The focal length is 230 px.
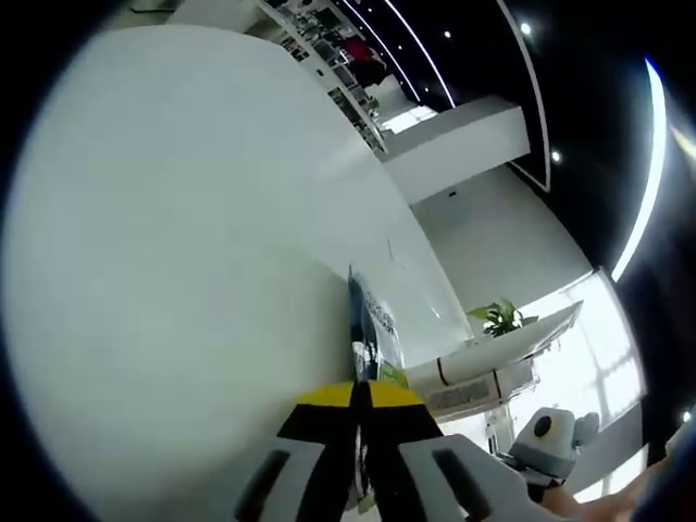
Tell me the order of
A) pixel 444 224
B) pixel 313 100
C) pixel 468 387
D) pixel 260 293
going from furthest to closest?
pixel 444 224 > pixel 313 100 > pixel 468 387 > pixel 260 293

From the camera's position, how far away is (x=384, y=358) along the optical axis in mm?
149

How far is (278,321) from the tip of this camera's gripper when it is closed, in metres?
0.049

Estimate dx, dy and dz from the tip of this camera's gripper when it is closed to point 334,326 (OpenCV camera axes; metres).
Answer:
(-0.013, -0.018, 0.019)

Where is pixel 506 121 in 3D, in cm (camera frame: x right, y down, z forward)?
(170.3, -178.5, 178.5)

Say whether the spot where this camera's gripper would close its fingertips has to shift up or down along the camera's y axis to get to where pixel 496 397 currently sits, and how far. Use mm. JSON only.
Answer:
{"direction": "down", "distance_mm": 56}

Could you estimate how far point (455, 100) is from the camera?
335.2cm

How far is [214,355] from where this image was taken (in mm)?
70

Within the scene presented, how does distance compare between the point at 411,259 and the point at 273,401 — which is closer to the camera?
the point at 273,401

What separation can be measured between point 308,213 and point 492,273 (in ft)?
9.141

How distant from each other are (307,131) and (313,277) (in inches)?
8.91

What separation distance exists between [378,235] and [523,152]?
3119 mm

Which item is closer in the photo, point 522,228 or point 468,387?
point 468,387

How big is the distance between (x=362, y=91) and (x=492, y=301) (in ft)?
10.106

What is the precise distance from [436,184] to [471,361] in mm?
2762

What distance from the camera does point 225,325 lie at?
7.9 centimetres

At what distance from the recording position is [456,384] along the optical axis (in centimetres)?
17.6

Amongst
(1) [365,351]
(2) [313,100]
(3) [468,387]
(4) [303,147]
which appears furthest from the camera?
(2) [313,100]

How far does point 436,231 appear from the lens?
311.5cm

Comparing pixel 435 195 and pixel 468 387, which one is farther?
pixel 435 195

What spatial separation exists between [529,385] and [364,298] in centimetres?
17.2

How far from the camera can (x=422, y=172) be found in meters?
2.397

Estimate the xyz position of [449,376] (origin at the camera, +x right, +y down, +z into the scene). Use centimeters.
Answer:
(8.2, 9.1, 18.2)

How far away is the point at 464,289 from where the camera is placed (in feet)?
8.312

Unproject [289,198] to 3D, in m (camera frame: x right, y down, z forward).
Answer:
(-0.052, -0.058, 0.160)

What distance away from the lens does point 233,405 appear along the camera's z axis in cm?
6.6

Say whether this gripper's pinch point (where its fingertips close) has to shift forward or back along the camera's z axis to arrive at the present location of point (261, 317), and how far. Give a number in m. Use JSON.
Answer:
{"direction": "back", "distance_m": 0.026}
